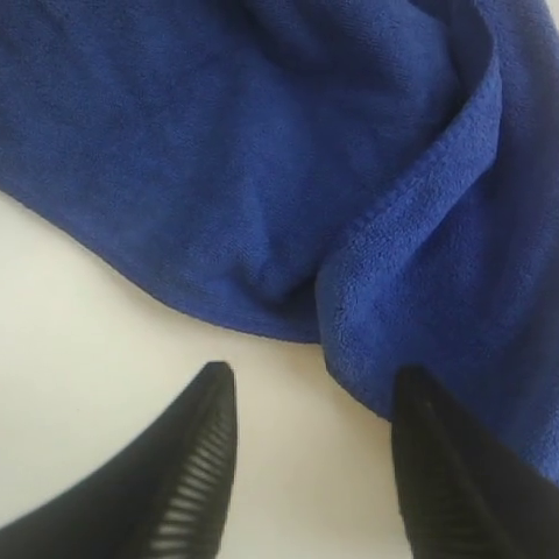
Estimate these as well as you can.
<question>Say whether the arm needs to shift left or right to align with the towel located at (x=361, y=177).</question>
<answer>The towel located at (x=361, y=177)? right.</answer>
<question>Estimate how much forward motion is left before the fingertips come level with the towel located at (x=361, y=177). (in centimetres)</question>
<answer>Roughly 13.2 centimetres ahead of the tips.</answer>
